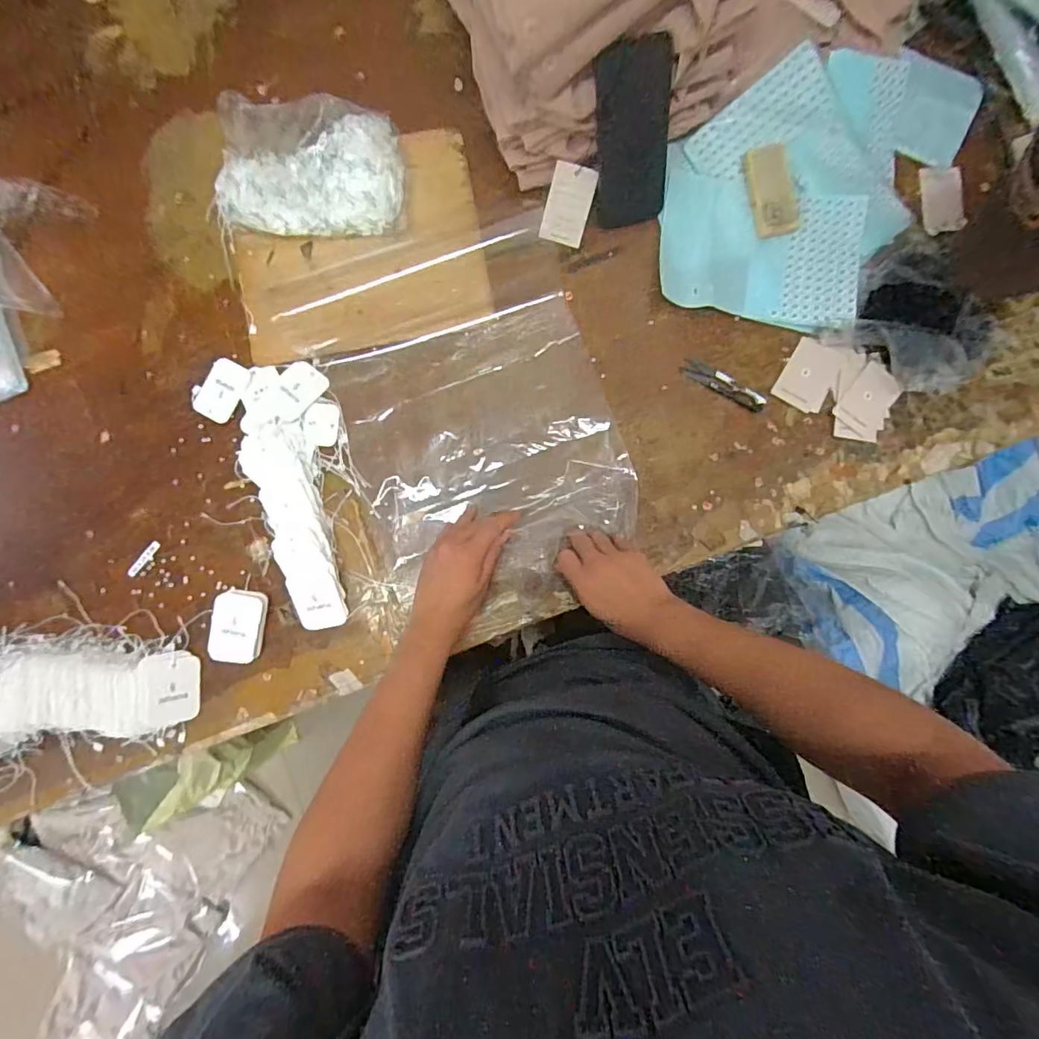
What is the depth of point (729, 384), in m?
0.577
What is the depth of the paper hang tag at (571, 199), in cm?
57.3
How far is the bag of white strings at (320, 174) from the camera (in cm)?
53.6
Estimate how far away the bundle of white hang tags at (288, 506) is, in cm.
56.2
